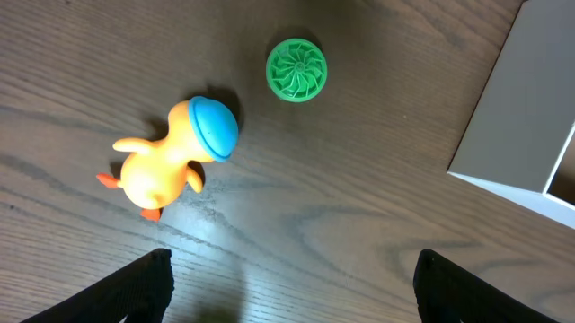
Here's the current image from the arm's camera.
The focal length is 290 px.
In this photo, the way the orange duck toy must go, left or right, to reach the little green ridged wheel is right.
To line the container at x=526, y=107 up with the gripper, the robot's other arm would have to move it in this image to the left.
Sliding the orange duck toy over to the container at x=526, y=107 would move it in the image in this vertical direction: up.
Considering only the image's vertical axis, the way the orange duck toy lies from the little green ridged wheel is down.
